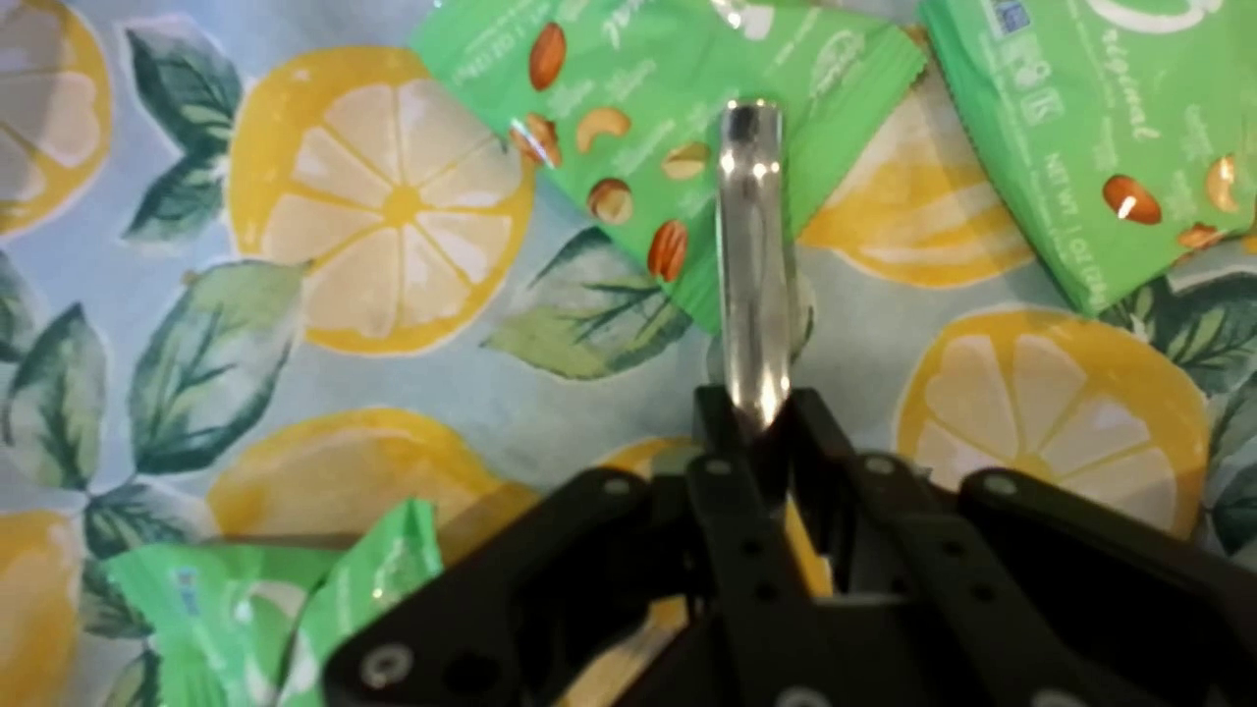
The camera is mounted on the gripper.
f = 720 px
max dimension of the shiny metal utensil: 7.3 cm.
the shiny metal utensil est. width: 1.6 cm.
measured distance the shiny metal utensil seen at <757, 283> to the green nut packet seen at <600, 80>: 6.0 cm.
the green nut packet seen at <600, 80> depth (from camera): 16.7 cm.
